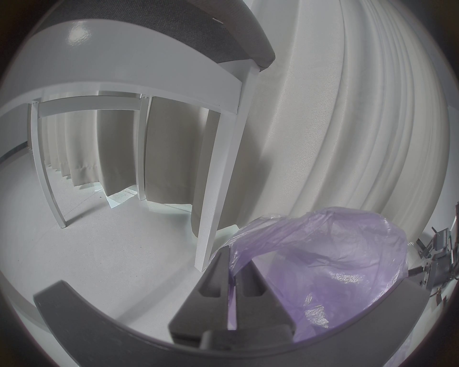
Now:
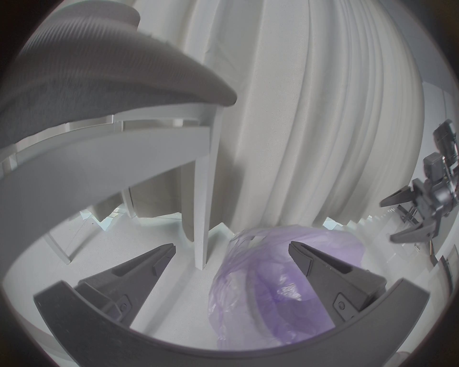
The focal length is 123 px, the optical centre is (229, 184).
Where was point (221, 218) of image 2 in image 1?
[234, 219]
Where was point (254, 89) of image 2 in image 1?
[290, 79]
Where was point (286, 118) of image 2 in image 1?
[324, 109]
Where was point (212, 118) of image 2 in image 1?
[245, 73]
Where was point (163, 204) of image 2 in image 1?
[176, 191]
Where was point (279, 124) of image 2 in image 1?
[316, 114]
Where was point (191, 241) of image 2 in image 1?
[196, 236]
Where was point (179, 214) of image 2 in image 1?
[190, 206]
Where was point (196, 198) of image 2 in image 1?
[211, 173]
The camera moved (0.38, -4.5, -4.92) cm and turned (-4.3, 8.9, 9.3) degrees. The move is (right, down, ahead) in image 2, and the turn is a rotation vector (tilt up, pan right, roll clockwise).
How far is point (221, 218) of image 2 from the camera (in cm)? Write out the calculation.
Same point in image 1: (234, 219)
Lens distortion: small
Corrected for the turn = (234, 219) rotated by (4.3, -8.9, -9.3) degrees = (220, 210)
Parallax in y = 210 - 218 = -8 px, too small to triangulate
Depth by eye ~ 48.0 cm
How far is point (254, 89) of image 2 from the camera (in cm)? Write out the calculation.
Same point in image 1: (290, 79)
Lens distortion: too large to triangulate
Depth by eye ~ 27.4 cm
